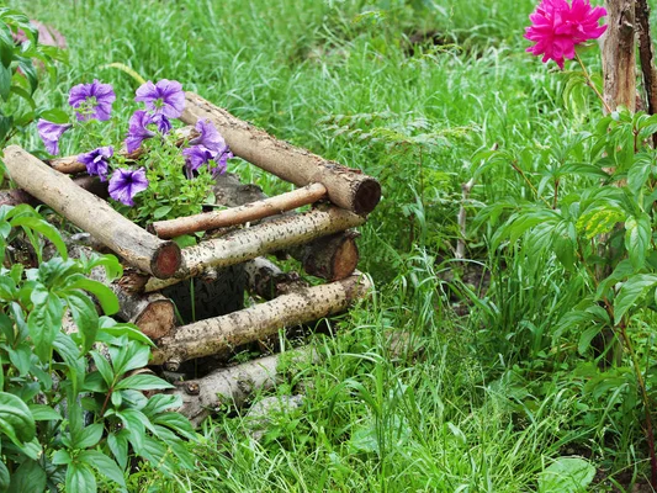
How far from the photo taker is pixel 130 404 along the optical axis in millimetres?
2700

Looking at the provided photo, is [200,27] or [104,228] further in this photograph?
[200,27]

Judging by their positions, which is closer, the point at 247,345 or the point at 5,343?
the point at 5,343

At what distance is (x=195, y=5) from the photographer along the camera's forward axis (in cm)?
702

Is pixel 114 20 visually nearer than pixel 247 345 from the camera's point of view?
No

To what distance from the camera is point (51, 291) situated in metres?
2.38

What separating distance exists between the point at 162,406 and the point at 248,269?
1.46 m

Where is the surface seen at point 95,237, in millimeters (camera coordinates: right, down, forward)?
(-812, -32, 3677)

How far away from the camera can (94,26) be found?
6698mm

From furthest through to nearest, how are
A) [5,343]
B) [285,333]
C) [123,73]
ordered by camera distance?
[123,73], [285,333], [5,343]

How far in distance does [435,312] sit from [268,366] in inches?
29.0

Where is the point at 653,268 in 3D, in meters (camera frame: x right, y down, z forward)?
(0.94, 0.06, 3.04)

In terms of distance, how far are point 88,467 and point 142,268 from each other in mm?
995

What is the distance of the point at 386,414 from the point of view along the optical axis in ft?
10.7

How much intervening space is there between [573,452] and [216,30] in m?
4.03

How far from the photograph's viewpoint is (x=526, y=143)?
16.9 ft

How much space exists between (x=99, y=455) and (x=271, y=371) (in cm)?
124

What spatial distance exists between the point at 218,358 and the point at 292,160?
2.78 feet

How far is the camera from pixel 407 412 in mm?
3347

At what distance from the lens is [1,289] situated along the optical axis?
242 centimetres

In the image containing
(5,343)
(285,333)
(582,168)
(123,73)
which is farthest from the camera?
(123,73)

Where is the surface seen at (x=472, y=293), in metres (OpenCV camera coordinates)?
(0.54, 0.18, 3.96)

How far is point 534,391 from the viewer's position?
3.77m
